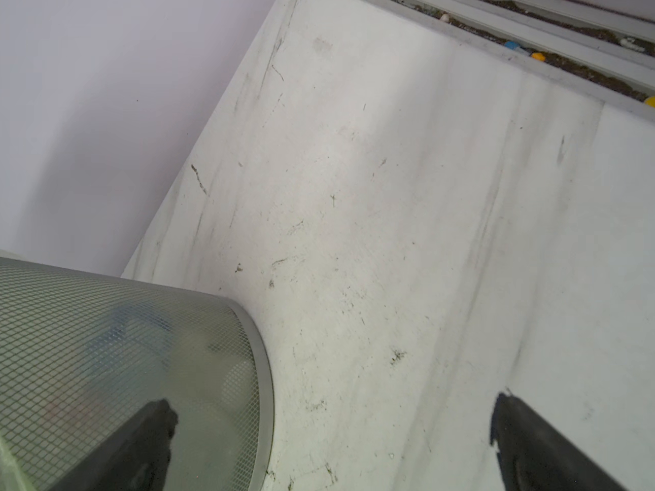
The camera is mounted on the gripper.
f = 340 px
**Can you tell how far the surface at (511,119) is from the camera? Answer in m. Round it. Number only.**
0.22

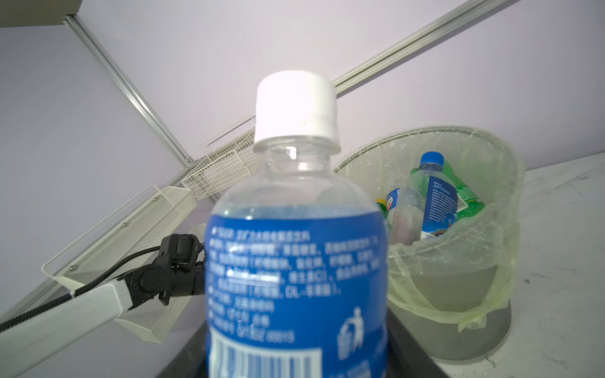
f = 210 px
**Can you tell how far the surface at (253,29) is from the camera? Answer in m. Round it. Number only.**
0.55

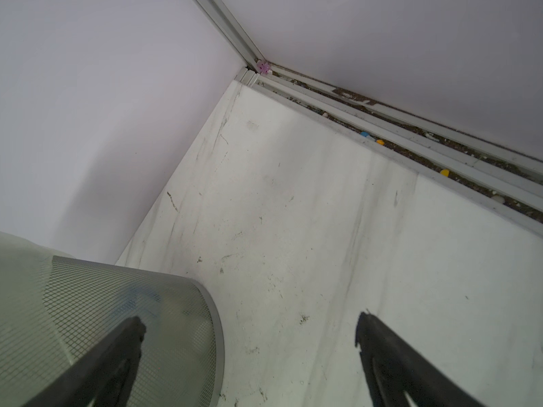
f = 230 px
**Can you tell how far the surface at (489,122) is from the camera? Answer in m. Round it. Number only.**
0.25

